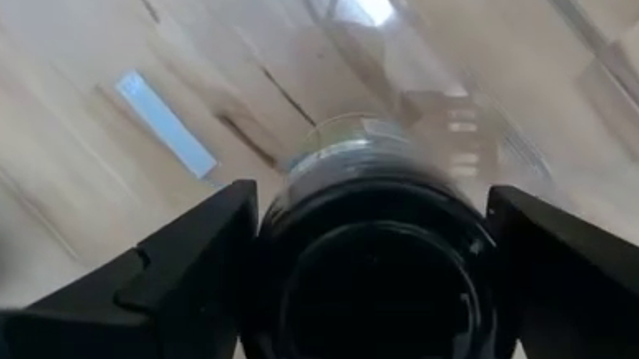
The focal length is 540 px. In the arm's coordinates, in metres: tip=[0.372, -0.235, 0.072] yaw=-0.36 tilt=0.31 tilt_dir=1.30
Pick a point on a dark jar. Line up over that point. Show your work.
Dark jar: pixel (373, 293)
Going straight down, the gripper lands at: (375, 205)
Offset right in the picture ~ -0.002 m
Offset up in the picture ~ -0.006 m
Picture right, in the arm's axes = (cos(yaw), sin(yaw)) = (cos(-0.36), sin(-0.36)) = (0.936, -0.352)
Picture up, in the arm's axes = (-sin(yaw), cos(yaw)) = (0.352, 0.936)
Move = offset right * picture right + offset up * picture up = -0.002 * (0.936, -0.352) + (-0.006) * (0.352, 0.936) = (-0.004, -0.005) m
Goal = tip + move = (0.372, -0.235) + (-0.004, -0.005) = (0.368, -0.240) m
Length of the move = sqrt((-0.004)**2 + (-0.005)**2) = 0.006 m
Lined up before the move (within 0.02 m)? 0.006 < 0.02, so yes
